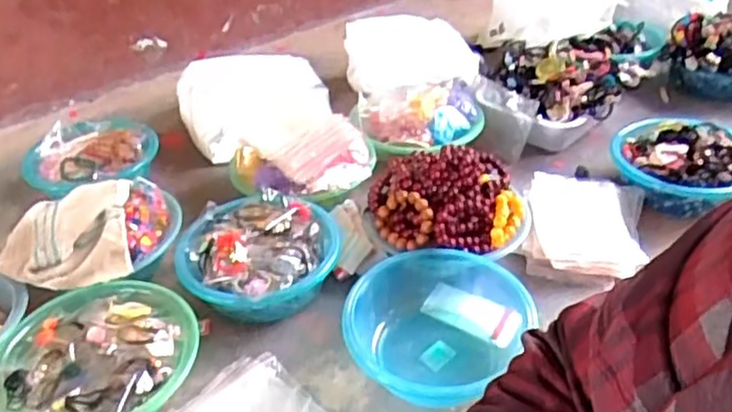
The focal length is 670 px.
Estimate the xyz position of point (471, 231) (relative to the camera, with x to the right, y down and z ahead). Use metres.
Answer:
(0.142, 0.035, 0.908)

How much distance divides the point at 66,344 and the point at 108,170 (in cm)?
41.9

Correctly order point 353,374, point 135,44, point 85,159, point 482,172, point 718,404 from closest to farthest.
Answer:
point 718,404
point 353,374
point 482,172
point 85,159
point 135,44

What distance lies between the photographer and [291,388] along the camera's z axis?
816 mm

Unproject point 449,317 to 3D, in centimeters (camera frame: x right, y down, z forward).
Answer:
(11.1, 14.9, 89.6)

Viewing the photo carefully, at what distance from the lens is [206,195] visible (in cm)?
123.3

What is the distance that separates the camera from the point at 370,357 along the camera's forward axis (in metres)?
0.774

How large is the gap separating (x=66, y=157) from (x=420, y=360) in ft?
2.350

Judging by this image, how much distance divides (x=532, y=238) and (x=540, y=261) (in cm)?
4.0

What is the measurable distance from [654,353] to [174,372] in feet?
1.975

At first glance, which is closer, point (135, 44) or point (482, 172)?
point (482, 172)

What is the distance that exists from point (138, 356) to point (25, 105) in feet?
3.080

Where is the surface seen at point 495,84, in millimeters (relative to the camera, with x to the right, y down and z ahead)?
(241, -226, 1257)

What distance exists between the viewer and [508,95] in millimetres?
1228

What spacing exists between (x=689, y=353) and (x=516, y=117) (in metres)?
0.956

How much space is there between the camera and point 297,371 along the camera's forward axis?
836 mm

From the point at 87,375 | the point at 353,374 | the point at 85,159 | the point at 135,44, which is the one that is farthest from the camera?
the point at 135,44

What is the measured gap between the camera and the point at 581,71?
122.1cm

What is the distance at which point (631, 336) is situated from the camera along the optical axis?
1.021ft

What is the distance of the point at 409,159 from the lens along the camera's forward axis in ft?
3.367

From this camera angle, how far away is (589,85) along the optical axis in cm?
119.5

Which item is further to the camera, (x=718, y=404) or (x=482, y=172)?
(x=482, y=172)
